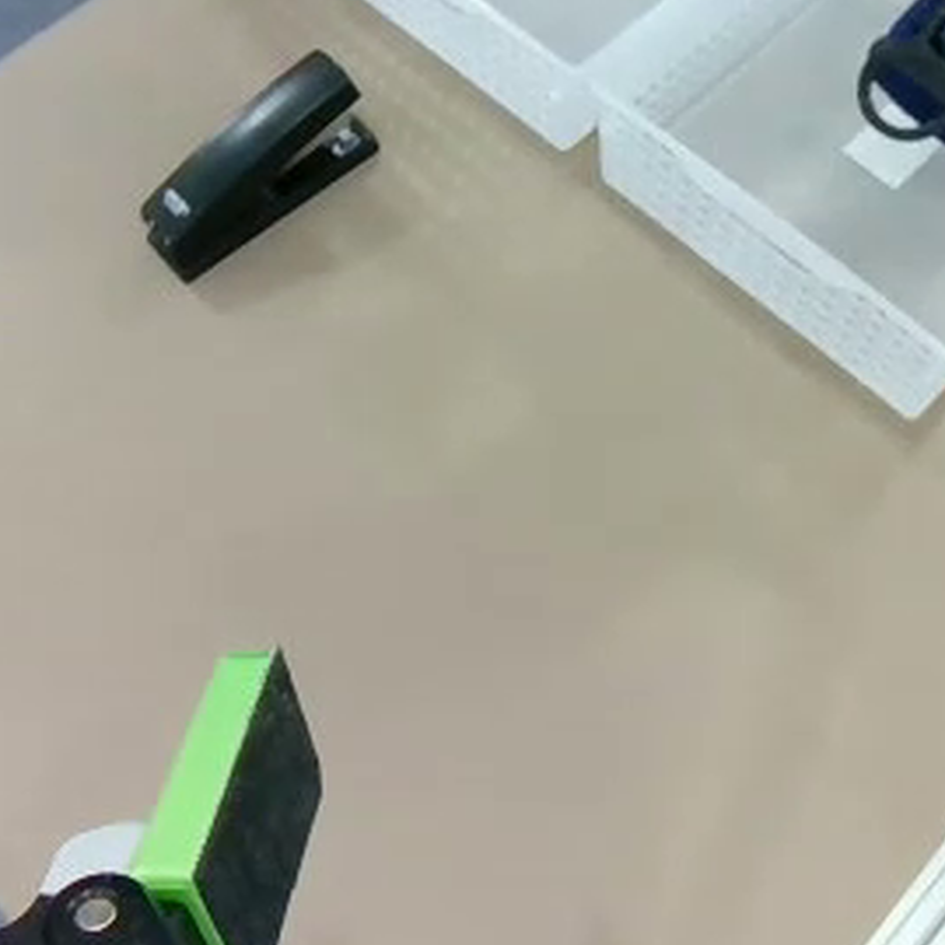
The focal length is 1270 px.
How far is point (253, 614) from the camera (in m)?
0.501
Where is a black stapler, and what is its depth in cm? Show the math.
Location: (295, 134)
Endpoints: (159, 250), (356, 93)
Size in pixels = sqrt((356 - 159)**2 + (250 - 93)**2) = 252 px
True size ~ 11.6 cm
Depth = focal length * true size / size in pixels = 1270 * 11.6 / 252 = 58.5 cm
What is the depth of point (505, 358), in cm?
57.0
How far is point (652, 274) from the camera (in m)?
0.596
